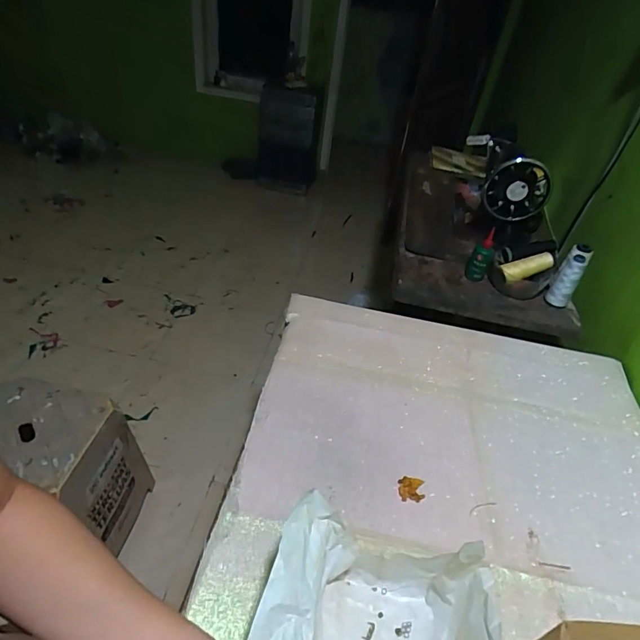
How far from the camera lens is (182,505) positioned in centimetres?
124.0

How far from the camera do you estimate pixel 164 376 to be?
1566 millimetres

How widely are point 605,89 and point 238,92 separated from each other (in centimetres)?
202.3

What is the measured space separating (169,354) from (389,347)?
1.10 meters

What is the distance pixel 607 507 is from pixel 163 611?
21.97 inches

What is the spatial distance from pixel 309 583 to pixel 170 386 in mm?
1247

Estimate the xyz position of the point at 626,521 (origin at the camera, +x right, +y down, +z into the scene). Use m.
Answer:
(0.392, 0.259, 0.571)

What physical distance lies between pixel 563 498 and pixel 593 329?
41.3 cm

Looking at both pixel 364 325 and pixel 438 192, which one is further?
pixel 438 192

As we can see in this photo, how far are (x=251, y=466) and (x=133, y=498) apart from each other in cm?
75.8

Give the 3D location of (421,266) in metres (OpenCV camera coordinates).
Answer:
(0.224, -0.118, 0.981)

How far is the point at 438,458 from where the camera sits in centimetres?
62.0

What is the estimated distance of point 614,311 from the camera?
2.777 feet

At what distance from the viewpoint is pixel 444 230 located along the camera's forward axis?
3.508ft

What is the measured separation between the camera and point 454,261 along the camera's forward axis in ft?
3.29

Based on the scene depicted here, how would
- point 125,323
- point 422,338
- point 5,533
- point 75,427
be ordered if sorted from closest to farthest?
point 5,533 < point 422,338 < point 75,427 < point 125,323

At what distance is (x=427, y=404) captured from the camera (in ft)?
2.28

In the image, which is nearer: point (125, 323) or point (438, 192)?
point (438, 192)

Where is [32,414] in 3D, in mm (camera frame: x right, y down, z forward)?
(-631, 209, 981)

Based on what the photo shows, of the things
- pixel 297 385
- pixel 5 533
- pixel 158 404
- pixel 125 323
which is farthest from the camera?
pixel 125 323

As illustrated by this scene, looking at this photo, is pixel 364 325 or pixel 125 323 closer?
pixel 364 325

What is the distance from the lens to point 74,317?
1.70 meters

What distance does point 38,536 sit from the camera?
31.5 cm
